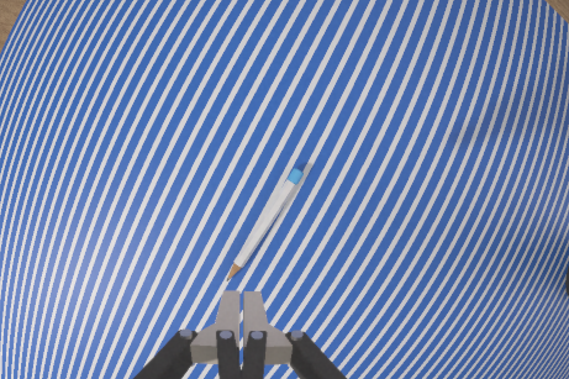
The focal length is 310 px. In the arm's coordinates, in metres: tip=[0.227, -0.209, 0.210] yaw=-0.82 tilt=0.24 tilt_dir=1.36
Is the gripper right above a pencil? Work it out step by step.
Pencil: at (265, 221)
Going straight down, the gripper lands at: (263, 236)
Gap right in the image ~ 0.002 m
Gap up in the image ~ 0.016 m
Image right, in the arm's axes = (cos(yaw), sin(yaw)) = (cos(-0.82), sin(-0.82)) = (0.682, -0.731)
Image up, in the arm's axes = (-sin(yaw), cos(yaw)) = (0.731, 0.682)
Move = gap right * image right + gap up * image up = 0.002 * (0.682, -0.731) + 0.016 * (0.731, 0.682) = (0.013, 0.009) m
Goal = tip + move = (0.227, -0.209) + (0.013, 0.009) = (0.240, -0.200) m
Length of the move = sqrt(0.013**2 + 0.009**2) = 0.016 m
Lined up (within 0.02 m)? 0.016 < 0.02, so yes
